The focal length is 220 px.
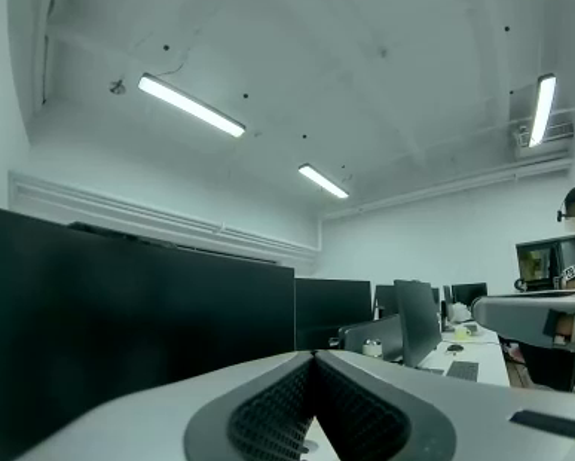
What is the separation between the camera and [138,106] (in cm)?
254.6

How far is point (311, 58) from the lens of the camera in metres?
2.11

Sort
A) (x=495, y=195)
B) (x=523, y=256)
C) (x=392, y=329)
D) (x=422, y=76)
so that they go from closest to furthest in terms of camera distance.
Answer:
(x=392, y=329) < (x=422, y=76) < (x=523, y=256) < (x=495, y=195)

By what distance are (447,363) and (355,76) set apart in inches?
113.01

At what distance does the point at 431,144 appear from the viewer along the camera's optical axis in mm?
3042

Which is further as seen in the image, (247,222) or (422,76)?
(247,222)

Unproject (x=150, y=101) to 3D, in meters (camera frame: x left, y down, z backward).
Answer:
(1.795, -1.650, -2.515)

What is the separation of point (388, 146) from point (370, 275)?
2.40 metres

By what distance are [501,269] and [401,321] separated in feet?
11.62

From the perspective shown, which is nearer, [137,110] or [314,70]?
[314,70]

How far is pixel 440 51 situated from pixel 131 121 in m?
3.98

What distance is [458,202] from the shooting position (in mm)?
3285

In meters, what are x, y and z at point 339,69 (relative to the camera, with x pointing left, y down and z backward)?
(-0.540, -1.841, -2.195)

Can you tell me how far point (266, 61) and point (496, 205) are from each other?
13.385 feet

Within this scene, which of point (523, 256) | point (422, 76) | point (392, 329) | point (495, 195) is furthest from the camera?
point (495, 195)

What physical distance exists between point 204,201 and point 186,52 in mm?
2028

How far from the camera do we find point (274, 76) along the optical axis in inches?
91.94

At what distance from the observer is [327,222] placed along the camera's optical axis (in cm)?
506.1

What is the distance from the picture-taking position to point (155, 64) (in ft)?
6.79

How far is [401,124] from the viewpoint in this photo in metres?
2.68

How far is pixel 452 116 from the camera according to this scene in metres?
2.53

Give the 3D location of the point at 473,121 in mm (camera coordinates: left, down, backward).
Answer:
(-2723, -1699, -2506)

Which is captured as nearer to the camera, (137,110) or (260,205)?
(137,110)
